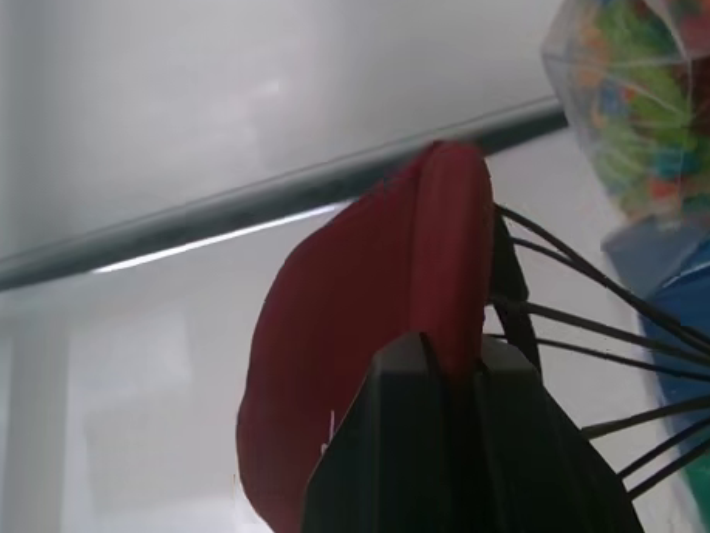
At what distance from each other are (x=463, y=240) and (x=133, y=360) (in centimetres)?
91.6

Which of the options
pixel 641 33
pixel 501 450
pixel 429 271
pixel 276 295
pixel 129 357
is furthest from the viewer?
pixel 129 357

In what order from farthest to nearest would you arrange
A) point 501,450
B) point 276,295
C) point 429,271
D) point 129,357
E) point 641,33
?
point 129,357
point 641,33
point 276,295
point 429,271
point 501,450

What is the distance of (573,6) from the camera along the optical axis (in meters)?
0.52

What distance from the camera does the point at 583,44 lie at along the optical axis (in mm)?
518

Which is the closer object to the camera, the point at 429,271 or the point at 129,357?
the point at 429,271

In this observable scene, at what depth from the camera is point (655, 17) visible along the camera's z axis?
1.319 ft

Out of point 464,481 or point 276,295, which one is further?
point 276,295

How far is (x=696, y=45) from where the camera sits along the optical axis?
1.240 feet

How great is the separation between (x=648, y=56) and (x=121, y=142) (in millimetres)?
709

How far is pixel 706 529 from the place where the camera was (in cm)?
40.2

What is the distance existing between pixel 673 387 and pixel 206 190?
756 mm

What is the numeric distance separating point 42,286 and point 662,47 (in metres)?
0.95

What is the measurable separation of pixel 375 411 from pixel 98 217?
1010 millimetres

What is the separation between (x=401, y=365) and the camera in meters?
0.08

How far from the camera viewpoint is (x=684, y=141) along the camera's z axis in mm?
452

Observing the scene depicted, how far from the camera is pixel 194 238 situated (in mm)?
932

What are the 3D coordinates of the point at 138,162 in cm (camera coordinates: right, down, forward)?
(-31.6, -15.1, 91.7)

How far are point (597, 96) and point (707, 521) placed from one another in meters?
0.35

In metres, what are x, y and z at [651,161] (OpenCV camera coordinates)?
(0.246, -0.087, 0.498)

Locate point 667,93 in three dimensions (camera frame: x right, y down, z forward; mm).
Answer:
(220, -122, 425)

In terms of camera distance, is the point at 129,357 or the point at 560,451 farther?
the point at 129,357

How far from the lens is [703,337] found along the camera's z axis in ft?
1.22
